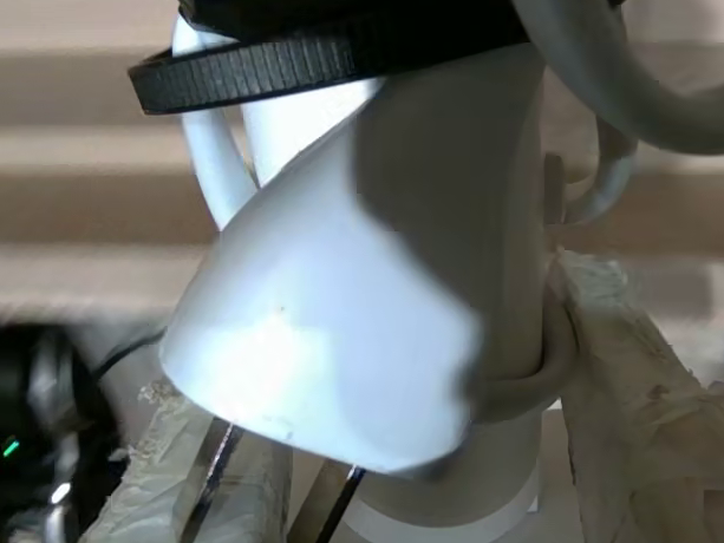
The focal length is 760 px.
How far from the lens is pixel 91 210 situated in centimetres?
32.8

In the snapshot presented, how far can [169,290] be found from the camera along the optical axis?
289 millimetres

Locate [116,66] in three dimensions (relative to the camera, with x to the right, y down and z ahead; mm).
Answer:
(-135, -112, 425)

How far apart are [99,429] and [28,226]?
43.1 cm

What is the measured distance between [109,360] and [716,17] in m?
0.47

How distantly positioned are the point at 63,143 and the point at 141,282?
11.6cm

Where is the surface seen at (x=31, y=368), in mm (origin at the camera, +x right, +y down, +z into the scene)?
(-288, 85, 657)

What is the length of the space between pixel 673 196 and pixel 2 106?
1.168 feet

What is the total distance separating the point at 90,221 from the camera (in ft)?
1.06

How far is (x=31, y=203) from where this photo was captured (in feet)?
1.09

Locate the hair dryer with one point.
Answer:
(450, 246)

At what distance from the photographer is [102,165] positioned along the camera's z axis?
1.154ft

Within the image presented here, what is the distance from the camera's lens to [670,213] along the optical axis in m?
0.30

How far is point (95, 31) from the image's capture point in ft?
1.36

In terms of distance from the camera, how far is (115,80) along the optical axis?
16.71 inches
